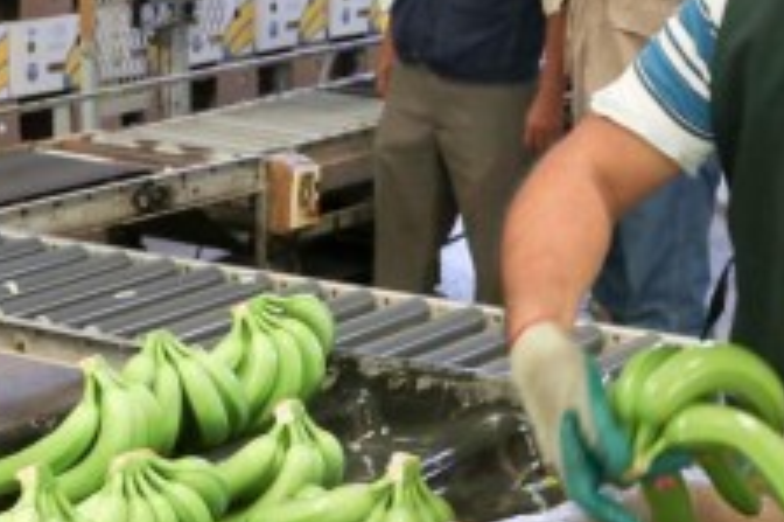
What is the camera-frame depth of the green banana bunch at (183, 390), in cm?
223.6
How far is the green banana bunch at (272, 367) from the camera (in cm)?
234.0
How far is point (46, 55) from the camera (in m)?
8.258
